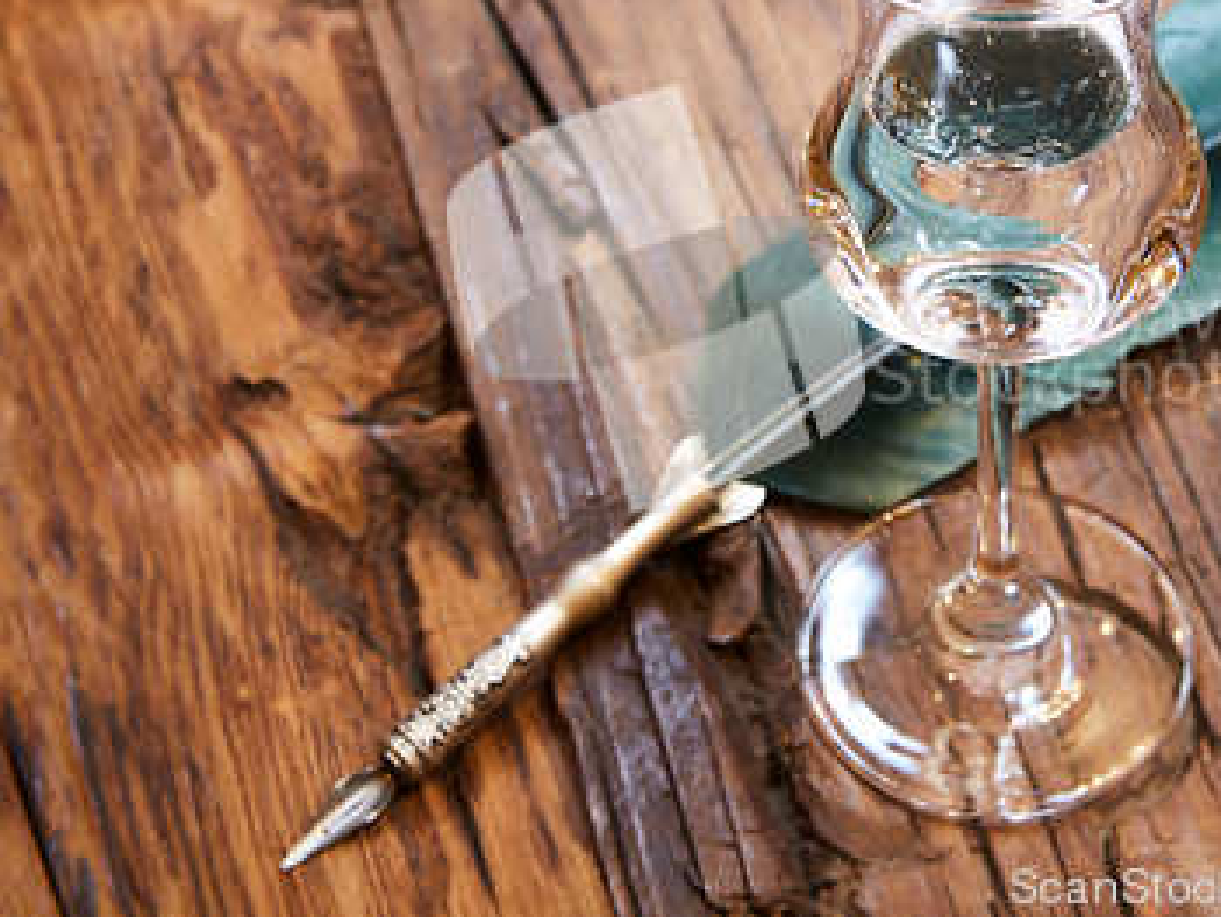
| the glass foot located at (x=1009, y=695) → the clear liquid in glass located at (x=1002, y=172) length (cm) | 10.8 |
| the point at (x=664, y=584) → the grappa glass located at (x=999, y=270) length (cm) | 10.4 |
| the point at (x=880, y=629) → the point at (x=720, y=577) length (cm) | 2.9 |
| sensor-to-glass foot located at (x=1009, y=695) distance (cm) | 51.9 |
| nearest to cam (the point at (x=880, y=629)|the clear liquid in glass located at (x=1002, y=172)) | clear liquid in glass located at (x=1002, y=172) |
